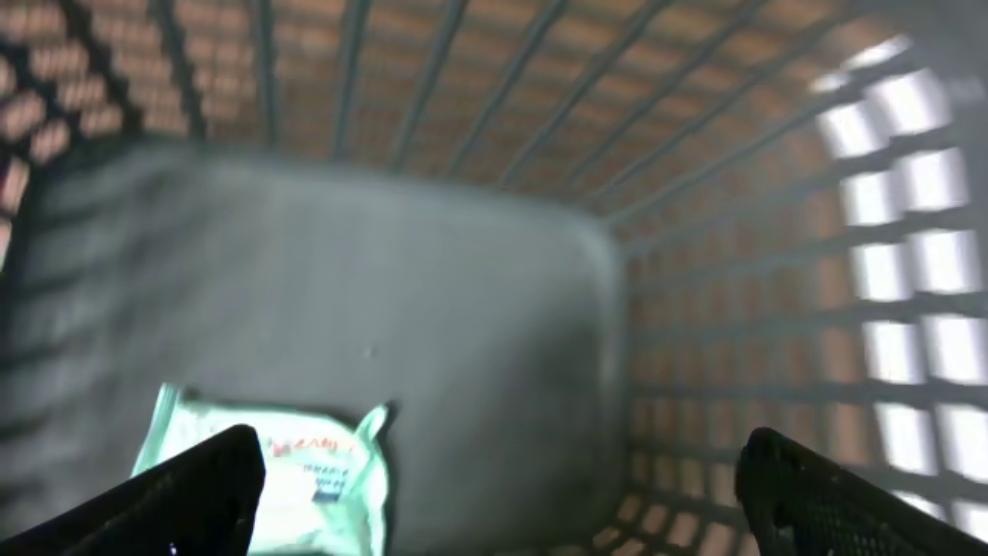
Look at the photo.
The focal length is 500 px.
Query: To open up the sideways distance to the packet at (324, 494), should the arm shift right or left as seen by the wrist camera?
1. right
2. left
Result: 1
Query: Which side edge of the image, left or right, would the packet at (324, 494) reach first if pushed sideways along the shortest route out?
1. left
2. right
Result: 1
